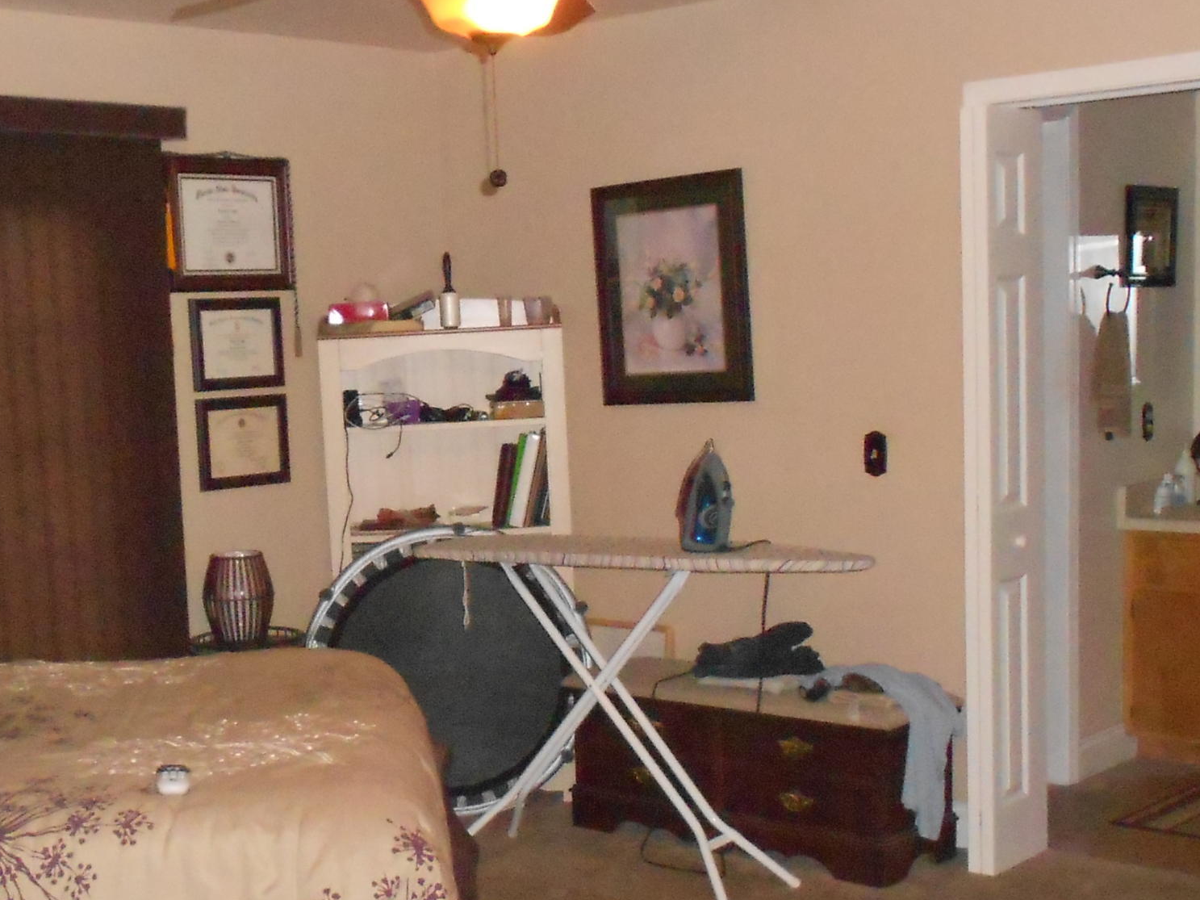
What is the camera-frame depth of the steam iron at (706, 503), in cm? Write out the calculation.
Opposite edges: (707, 440), (706, 552)
Real span across the line of sight ≈ 28.9 cm
Apparent span = sqrt((707 - 706)^2 + (552 - 440)^2) = 112 px
Focal length ≈ 1820 px
Depth = focal length * real span / apparent span = 1820 * 28.9 / 112 = 469.6 cm
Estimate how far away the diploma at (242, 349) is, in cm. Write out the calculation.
Opposite edges: (190, 343), (284, 343)
Real span across the line of sight ≈ 28.7 cm
Apparent span = 284 - 190 = 94 px
Depth = focal length * real span / apparent span = 1820 * 28.7 / 94 = 555.7 cm
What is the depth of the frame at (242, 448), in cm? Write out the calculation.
Opposite edges: (242, 397), (242, 487)
Real span across the line of sight ≈ 27.6 cm
Apparent span = 487 - 397 = 90 px
Depth = focal length * real span / apparent span = 1820 * 27.6 / 90 = 558.1 cm
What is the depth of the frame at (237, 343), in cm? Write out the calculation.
Opposite edges: (190, 343), (285, 343)
Real span across the line of sight ≈ 28.7 cm
Apparent span = 285 - 190 = 95 px
Depth = focal length * real span / apparent span = 1820 * 28.7 / 95 = 549.8 cm
